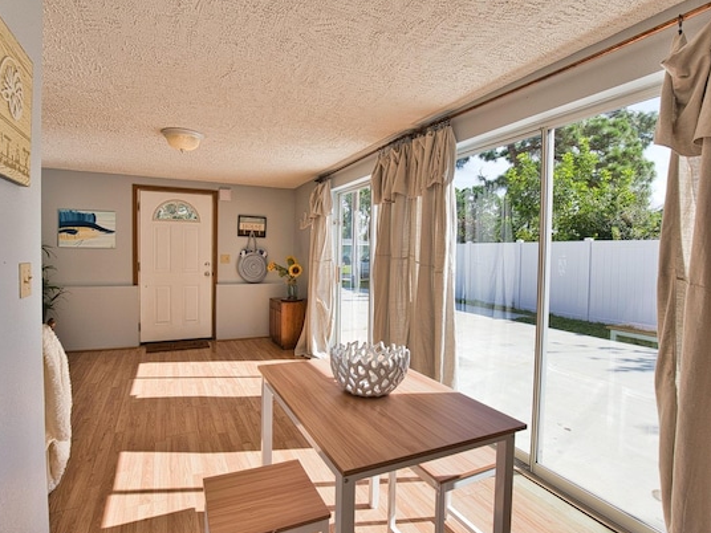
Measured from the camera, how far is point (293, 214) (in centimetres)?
601

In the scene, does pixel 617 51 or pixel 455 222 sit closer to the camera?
pixel 617 51

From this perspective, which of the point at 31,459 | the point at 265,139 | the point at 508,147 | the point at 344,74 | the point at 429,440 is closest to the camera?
the point at 429,440

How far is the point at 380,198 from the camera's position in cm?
325

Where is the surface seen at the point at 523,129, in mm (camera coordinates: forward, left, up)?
(2288, -964, 792)

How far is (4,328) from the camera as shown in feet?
3.59

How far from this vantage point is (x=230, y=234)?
18.3ft

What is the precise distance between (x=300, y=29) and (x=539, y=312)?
6.04ft

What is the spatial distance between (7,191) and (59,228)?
4.45 m

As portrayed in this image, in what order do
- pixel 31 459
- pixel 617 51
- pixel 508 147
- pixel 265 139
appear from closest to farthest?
pixel 31 459 < pixel 617 51 < pixel 508 147 < pixel 265 139

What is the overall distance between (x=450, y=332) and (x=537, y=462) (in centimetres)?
84

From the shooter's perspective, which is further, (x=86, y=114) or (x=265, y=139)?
(x=265, y=139)

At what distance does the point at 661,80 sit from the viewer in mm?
1625

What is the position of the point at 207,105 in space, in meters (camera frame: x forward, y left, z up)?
(2.49, 0.95, 1.03)

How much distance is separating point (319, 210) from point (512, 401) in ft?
10.1

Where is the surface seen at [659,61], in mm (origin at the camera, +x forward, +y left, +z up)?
(1569, -1192, 805)

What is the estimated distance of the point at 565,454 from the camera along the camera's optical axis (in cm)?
212

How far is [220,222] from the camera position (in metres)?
5.50

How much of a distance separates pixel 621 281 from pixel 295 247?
15.3ft

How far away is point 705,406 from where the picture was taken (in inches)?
52.5

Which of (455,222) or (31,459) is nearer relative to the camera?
(31,459)

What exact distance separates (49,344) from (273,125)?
1.96m

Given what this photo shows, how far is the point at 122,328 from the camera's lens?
4.96 metres
